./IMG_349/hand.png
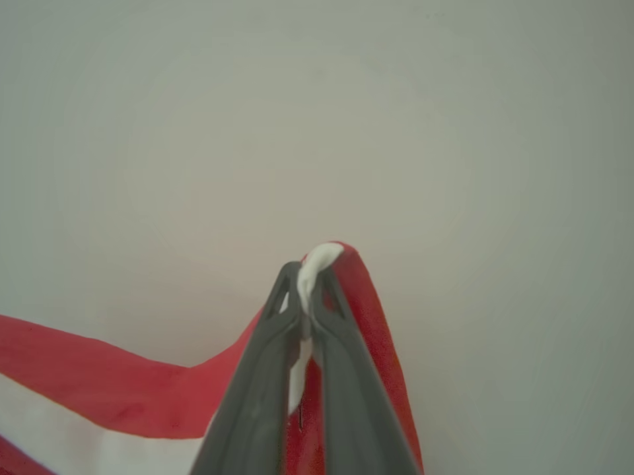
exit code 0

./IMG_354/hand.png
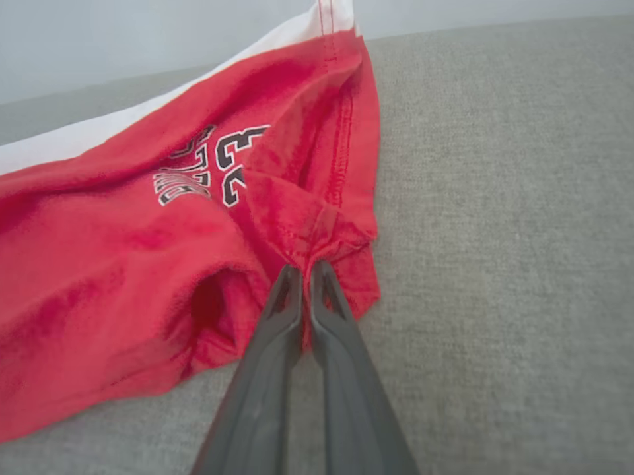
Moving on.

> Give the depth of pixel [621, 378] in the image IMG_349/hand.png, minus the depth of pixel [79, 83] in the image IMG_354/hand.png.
-8.8 inches
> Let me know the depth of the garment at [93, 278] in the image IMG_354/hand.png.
4.8 inches
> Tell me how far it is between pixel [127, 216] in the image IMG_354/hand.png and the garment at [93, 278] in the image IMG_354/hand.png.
1.2 inches
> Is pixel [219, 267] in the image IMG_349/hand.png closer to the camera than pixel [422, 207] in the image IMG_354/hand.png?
no
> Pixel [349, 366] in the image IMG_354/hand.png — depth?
2.6 inches
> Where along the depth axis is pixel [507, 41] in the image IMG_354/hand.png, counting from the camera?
6.9 inches
